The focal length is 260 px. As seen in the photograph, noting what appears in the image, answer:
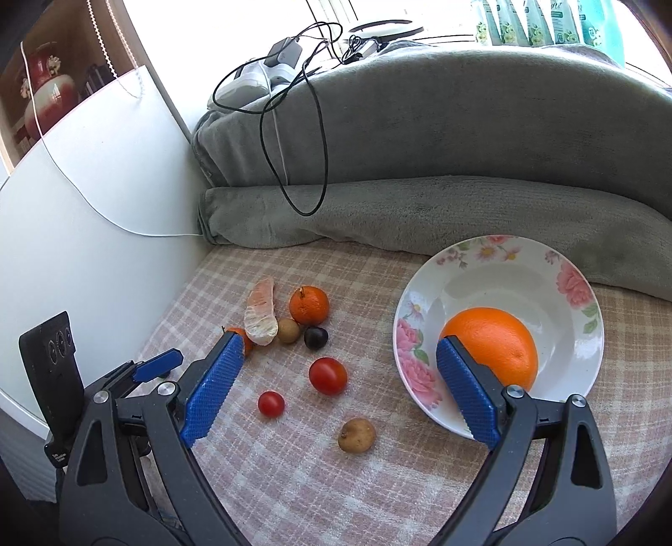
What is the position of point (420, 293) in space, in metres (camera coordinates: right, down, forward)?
(0.070, 0.024, 0.213)

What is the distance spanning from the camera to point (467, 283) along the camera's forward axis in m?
0.21

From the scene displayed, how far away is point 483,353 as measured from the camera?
124 millimetres

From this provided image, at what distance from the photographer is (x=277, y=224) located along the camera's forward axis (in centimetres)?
35.5

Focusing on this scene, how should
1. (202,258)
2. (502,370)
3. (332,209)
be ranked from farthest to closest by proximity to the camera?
(202,258), (332,209), (502,370)

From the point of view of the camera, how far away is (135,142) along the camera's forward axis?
0.30 metres

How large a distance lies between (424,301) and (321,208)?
0.16 metres

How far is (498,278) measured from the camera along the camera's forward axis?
204mm

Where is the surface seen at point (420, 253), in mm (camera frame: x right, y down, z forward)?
(87, -13, 267)

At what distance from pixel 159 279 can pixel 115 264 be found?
93mm

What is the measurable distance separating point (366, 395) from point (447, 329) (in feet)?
0.30

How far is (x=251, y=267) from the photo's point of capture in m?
0.37

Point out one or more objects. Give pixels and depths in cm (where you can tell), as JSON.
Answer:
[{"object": "floral plate", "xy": [580, 290]}, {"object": "white wall", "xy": [84, 210]}, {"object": "tomatoes", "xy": [328, 375], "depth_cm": 19.4}]

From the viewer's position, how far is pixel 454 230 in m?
0.23

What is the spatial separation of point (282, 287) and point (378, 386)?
0.568ft

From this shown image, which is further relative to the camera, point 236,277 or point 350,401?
point 236,277

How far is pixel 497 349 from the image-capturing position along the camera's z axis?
121 millimetres

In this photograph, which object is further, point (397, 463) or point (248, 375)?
point (248, 375)
